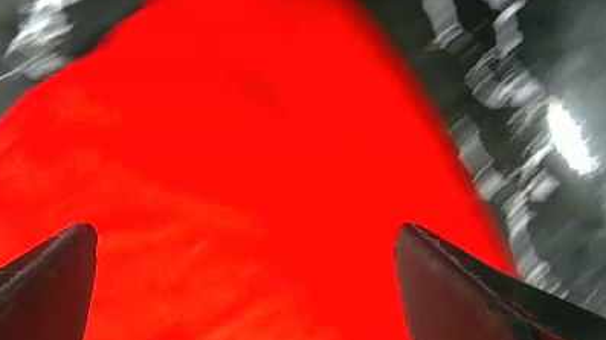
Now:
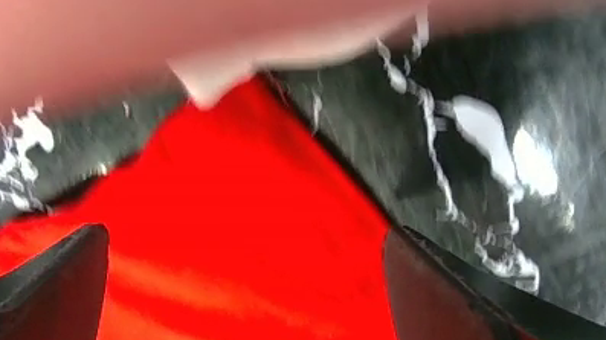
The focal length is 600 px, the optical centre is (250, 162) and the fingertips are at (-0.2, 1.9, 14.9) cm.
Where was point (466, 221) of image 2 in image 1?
[454, 49]
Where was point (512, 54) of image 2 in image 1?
out of view
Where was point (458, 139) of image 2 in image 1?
out of view
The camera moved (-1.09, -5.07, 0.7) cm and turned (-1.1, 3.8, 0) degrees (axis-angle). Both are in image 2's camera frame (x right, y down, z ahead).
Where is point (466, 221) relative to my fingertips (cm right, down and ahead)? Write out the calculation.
Same point in image 1: (454, 49)
Lens distortion: small
With the camera's turn undone = (454, 49) rotated by (1.1, -3.8, 0) degrees = (411, 39)
Parallax in y = 39 - 221 = -182 px
Pixels from centre = 39 - 162 = -123 px
Depth = (focal length · move down - pixels from centre · move ahead) / parallax = (600 · (-5.07) - (-123) · 0.7) / (-182) = (-3042 - (-86.1)) / (-182) = -2955.9 / (-182) = 16.2 cm
Right of the camera = (x - centre x) · depth / focal length = (466 - 250) · 16.2 / 600 = 5.8 cm
Down from the camera = (y - centre y) · depth / focal length = (221 - 162) · 16.2 / 600 = 1.6 cm
From the fingertips = (right, down, depth) - fingertips = (5.8, 1.6, 16.2) - (-0.2, 1.9, 14.9) = (6.0, -0.3, 1.3) cm
Between the fingers? no
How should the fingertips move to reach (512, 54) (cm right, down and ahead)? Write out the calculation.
Same point in image 1: out of view, so can't triangulate
Depth ≈ 13.6 cm
Right of the camera = (x - centre x) · depth / focal length = (512 - 250) · 13.6 / 600 = 5.9 cm
Down from the camera = (y - centre y) · depth / focal length = (54 - 162) · 13.6 / 600 = -2.4 cm
From the fingertips = (right, down, depth) - fingertips = (5.9, -2.4, 13.6) - (-0.2, 1.9, 14.9) = (6.1, -4.3, -1.3) cm
Between the fingers? no
